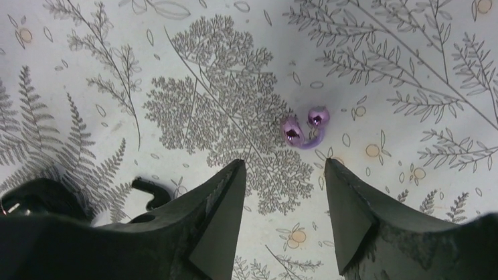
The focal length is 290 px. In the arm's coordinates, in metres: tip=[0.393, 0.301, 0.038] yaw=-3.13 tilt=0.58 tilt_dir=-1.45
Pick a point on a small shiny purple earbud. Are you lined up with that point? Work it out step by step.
Small shiny purple earbud: pixel (318, 115)
Going straight down, the gripper lands at: (288, 144)
Offset right in the image ≈ 0.017 m
Offset up in the image ≈ 0.020 m
Image right, in the arm's axes = (cos(yaw), sin(yaw)) = (cos(-3.13), sin(-3.13)) = (-1.000, -0.012)
Image up, in the arm's axes = (-sin(yaw), cos(yaw)) = (0.012, -1.000)
Move = offset right * image right + offset up * image up = 0.017 * (-1.000, -0.012) + 0.020 * (0.012, -1.000) = (-0.017, -0.020) m
Target = tip + move = (0.393, 0.301) + (-0.017, -0.020) = (0.376, 0.281) m
Distance to move = sqrt((-0.017)^2 + (-0.020)^2) = 0.026 m
Lined up (within 0.02 m)? 0.026 >= 0.02, so no
